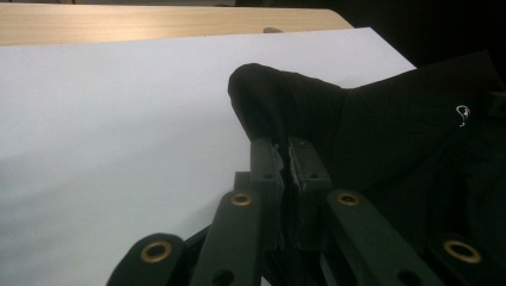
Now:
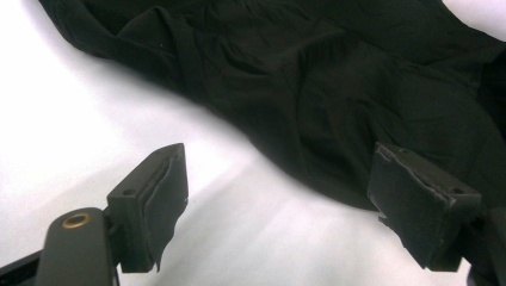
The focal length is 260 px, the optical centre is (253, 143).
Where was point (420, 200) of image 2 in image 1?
on the gripper
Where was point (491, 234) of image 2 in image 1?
on the gripper
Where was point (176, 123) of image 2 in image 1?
hidden
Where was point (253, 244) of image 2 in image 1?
out of view
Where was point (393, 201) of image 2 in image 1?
on the gripper
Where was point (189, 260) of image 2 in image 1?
out of view
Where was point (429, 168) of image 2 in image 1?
on the gripper
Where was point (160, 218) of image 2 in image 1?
on the gripper
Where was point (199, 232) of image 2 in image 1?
out of view
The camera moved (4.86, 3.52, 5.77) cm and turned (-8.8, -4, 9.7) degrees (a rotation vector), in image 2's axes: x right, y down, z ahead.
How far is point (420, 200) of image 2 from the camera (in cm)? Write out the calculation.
Match in image 1: it moves with the camera, so can't triangulate
Depth ≈ 7.0 cm
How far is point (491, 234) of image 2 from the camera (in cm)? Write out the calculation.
Match in image 1: it moves with the camera, so can't triangulate
Depth ≈ 5.7 cm
